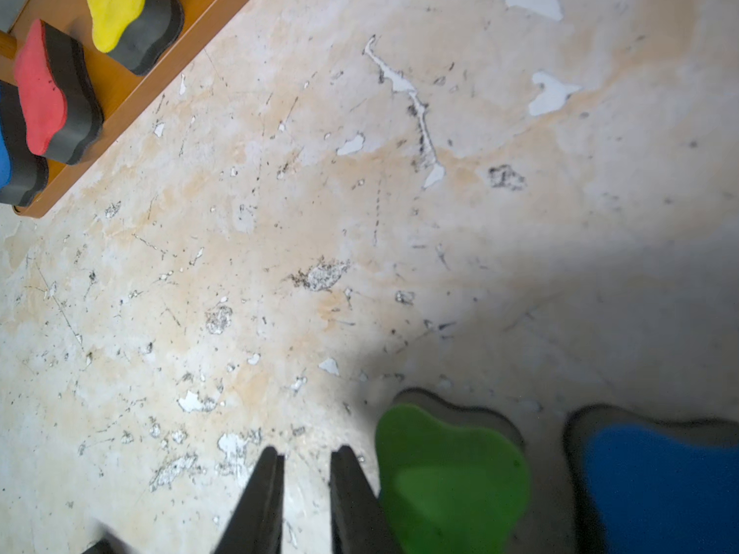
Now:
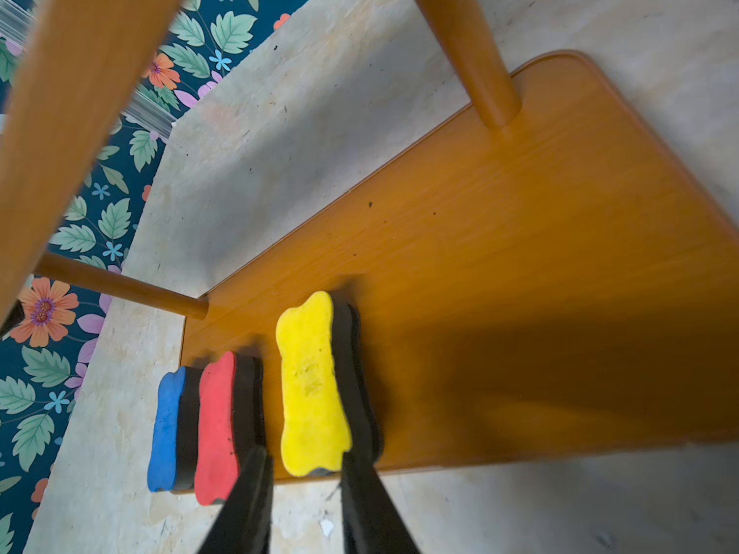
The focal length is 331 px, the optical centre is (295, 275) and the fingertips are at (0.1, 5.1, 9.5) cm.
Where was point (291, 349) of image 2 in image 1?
out of view
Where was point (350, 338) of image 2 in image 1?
out of view
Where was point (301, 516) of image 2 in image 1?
[139, 140]
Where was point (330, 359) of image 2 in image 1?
out of view
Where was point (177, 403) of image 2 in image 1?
out of view
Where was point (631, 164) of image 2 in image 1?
out of view
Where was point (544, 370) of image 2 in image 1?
out of view
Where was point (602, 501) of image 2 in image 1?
out of view
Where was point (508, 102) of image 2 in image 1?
out of view
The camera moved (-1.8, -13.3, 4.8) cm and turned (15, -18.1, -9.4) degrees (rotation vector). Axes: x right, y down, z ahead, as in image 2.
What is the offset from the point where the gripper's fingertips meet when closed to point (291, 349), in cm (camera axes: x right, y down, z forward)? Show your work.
Match in image 1: out of view, so can't triangulate
Depth ≈ 15.6 cm
Right of the camera ≈ -0.2 cm
Down from the camera ≈ 3.3 cm
From the fingertips = (right, down, depth) − fingertips = (-0.2, 3.3, 15.6) − (0.1, 5.1, 9.5) = (-0.3, -1.8, 6.1) cm
Between the fingers? no
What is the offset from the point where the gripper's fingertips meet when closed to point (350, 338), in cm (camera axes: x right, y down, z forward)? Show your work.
Match in image 1: out of view, so can't triangulate
Depth ≈ 14.9 cm
Right of the camera ≈ 2.5 cm
Down from the camera ≈ 2.6 cm
From the fingertips = (right, down, depth) − fingertips = (2.5, 2.6, 14.9) − (0.1, 5.1, 9.5) = (2.4, -2.5, 5.4) cm
Between the fingers? no
